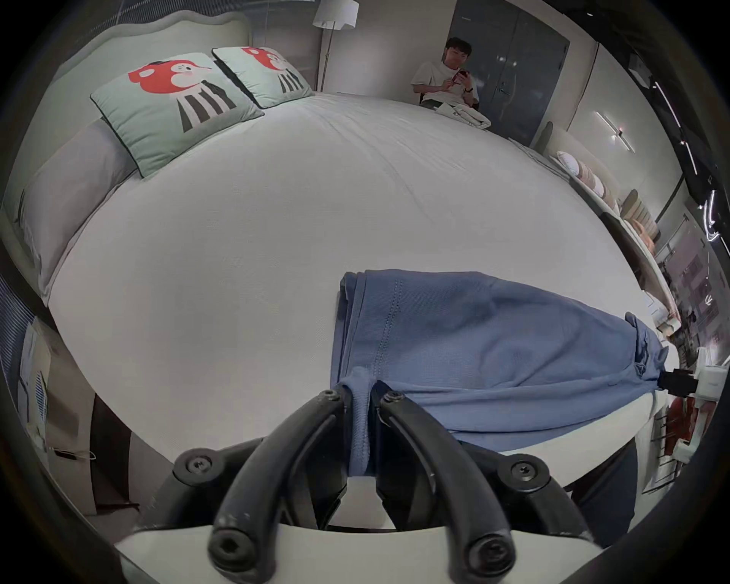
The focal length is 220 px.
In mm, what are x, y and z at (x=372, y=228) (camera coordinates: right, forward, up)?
(6, 206, 62)

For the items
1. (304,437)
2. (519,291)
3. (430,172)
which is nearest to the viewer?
(304,437)

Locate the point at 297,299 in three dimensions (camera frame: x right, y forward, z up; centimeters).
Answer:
(-5.1, 15.6, -0.6)

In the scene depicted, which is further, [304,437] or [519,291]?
[519,291]

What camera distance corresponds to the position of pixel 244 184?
23.2 centimetres

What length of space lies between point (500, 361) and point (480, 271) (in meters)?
0.089

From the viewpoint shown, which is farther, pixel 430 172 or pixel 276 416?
pixel 430 172

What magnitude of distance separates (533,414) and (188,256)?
1.128 ft

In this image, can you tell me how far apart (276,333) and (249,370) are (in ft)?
0.106

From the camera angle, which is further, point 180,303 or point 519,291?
point 519,291

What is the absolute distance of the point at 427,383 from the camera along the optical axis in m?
0.141

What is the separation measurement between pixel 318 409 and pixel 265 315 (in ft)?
0.285

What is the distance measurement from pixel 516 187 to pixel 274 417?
0.558 metres

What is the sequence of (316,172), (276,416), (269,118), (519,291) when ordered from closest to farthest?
1. (276,416)
2. (519,291)
3. (316,172)
4. (269,118)

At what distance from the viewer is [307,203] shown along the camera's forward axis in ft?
0.718

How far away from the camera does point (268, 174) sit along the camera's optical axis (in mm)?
247

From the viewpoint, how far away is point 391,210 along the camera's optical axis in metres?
0.226

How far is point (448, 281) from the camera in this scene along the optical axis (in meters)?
0.166

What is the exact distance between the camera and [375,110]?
0.585 m

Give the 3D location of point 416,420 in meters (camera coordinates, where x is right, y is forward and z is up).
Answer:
(0.021, 0.078, -0.053)

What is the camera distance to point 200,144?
1.064 feet

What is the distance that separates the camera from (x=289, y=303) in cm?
15.3

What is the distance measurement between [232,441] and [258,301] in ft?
0.335
